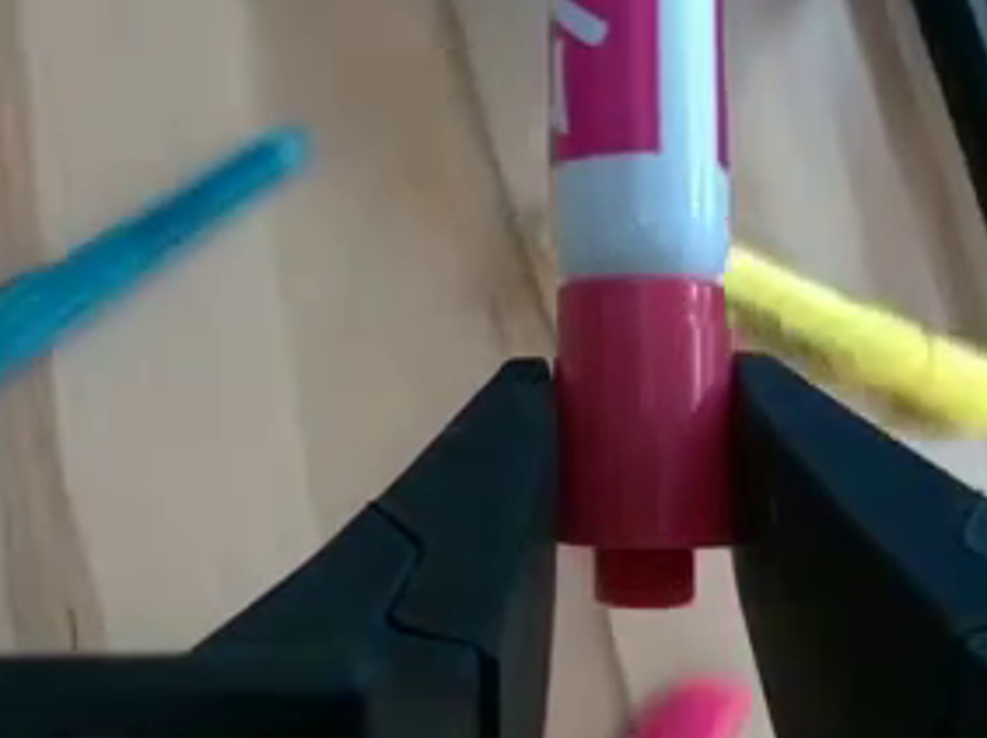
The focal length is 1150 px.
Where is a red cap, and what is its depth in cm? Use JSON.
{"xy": [642, 410], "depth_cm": 9.5}
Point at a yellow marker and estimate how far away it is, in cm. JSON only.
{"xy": [855, 344], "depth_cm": 25.7}
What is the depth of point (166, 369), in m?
0.220
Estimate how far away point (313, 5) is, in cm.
25.7
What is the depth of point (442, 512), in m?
0.073
